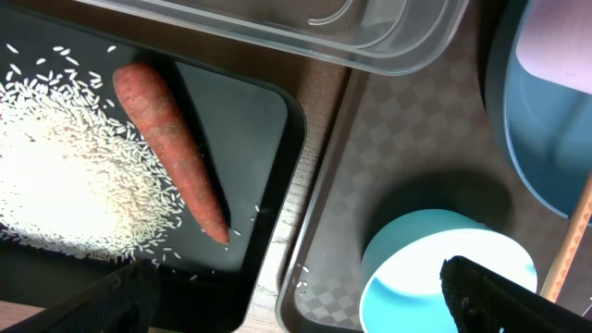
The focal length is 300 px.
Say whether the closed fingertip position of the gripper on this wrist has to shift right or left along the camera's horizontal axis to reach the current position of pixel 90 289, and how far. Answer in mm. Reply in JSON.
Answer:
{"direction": "left", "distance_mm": 49}

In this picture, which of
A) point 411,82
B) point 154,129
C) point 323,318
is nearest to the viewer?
point 154,129

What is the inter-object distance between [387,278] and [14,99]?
292mm

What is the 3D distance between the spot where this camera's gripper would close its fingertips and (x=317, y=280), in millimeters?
167

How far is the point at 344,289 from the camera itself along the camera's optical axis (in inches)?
10.03

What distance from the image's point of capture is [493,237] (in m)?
0.183

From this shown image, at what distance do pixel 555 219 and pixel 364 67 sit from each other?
241mm

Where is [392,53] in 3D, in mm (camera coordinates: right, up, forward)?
(30, 36, 95)

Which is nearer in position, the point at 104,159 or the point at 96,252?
the point at 104,159

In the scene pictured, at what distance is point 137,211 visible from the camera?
218 mm

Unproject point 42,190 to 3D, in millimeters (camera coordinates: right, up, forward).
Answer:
(-180, -16, 209)

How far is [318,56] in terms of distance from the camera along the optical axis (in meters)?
0.097

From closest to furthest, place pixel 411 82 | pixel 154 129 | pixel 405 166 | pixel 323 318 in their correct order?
pixel 154 129 → pixel 411 82 → pixel 405 166 → pixel 323 318

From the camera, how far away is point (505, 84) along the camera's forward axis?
0.147 metres

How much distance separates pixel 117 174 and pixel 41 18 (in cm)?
9.9

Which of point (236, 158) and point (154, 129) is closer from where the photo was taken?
point (154, 129)

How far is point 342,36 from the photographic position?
0.588 feet

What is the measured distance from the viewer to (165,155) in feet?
0.593

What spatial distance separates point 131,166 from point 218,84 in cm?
8.4

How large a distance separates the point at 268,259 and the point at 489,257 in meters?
0.170

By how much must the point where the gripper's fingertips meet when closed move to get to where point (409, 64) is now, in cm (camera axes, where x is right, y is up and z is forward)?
(3.7, 6.7, 0.1)

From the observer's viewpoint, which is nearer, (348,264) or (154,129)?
(154,129)

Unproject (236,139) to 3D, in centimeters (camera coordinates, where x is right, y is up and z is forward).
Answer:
(-4.2, 1.9, 20.2)

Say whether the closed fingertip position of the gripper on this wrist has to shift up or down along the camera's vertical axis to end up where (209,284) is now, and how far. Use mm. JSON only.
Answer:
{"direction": "down", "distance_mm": 63}

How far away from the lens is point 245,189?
216 mm

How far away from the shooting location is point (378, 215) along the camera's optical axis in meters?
0.228

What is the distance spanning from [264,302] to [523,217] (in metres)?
0.222
